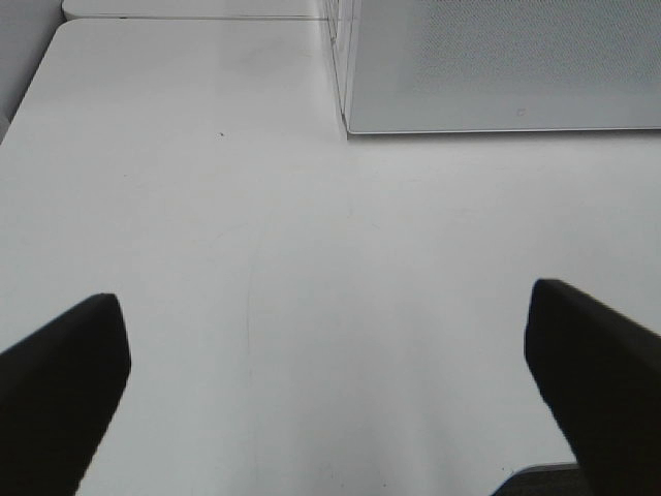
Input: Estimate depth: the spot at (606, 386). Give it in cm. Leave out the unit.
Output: 9.4
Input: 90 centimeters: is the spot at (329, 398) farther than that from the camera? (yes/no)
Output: no
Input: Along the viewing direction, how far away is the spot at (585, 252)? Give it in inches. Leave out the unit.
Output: 18.1
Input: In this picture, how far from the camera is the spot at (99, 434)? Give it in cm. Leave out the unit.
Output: 10.9
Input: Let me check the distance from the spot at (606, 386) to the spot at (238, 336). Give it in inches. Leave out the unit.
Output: 12.9
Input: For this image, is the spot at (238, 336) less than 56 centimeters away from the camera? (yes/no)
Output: yes
